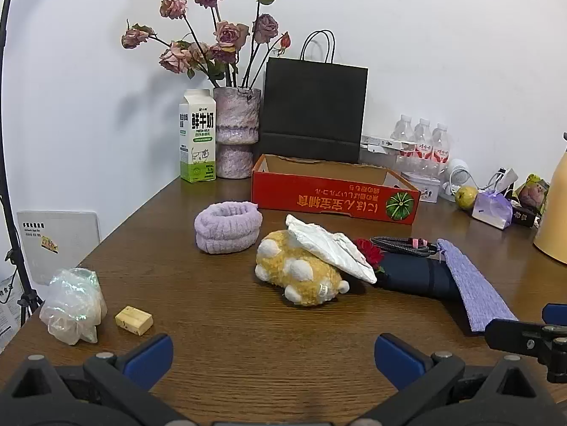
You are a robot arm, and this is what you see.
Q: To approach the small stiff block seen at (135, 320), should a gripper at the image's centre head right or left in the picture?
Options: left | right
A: left
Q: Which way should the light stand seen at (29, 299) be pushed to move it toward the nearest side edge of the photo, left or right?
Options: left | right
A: left
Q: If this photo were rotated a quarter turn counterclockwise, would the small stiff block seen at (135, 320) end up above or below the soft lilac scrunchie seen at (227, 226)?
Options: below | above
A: below
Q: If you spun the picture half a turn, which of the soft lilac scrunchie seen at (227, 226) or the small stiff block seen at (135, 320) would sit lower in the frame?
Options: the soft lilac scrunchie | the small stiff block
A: the soft lilac scrunchie
